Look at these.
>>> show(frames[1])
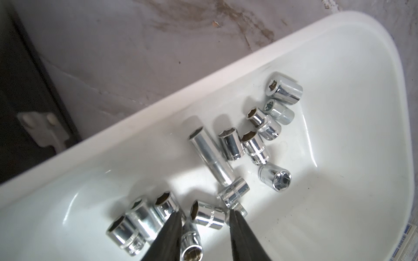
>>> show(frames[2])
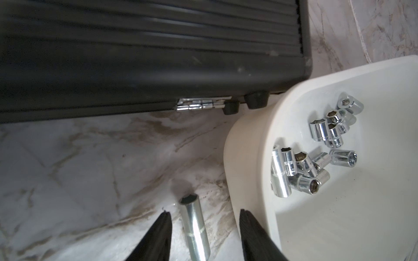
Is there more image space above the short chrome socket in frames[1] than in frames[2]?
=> yes
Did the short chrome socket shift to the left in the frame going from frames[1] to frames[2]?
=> no
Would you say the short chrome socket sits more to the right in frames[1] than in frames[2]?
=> no
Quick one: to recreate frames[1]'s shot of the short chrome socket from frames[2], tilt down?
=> no
